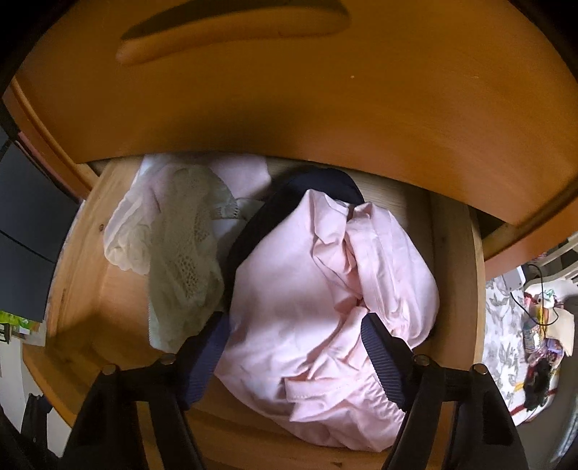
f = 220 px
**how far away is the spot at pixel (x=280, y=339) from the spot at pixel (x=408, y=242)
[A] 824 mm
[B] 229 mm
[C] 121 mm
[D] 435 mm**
C

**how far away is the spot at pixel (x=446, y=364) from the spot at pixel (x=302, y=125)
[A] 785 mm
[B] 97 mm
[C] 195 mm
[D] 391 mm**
C

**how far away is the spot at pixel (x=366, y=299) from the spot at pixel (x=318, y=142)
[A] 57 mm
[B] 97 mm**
B

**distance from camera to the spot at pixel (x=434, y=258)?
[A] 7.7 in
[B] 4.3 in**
A

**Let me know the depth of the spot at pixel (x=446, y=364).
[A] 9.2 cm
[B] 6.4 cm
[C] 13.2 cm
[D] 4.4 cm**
C

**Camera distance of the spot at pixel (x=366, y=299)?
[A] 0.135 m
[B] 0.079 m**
A

